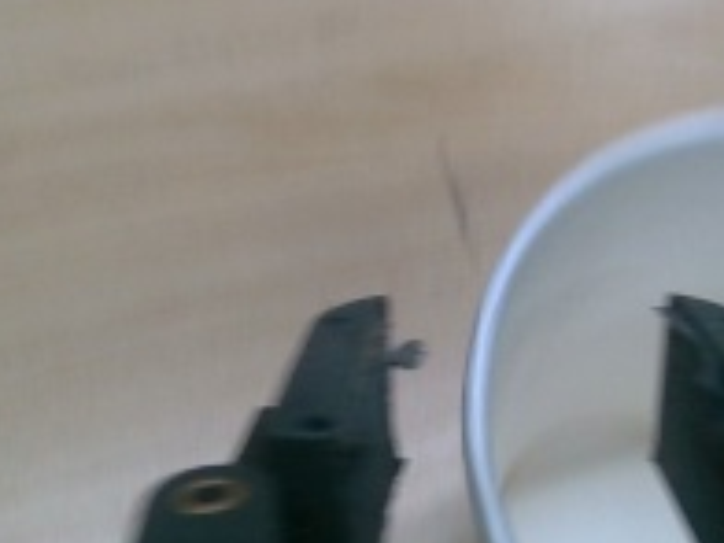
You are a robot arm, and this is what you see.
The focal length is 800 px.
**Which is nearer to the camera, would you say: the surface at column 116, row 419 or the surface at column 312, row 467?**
It looks like the surface at column 312, row 467 is nearer.

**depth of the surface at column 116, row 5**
Looks like 267 mm.

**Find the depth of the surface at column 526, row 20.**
Roughly 263 mm.

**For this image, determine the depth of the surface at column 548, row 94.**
I'd estimate 249 mm.

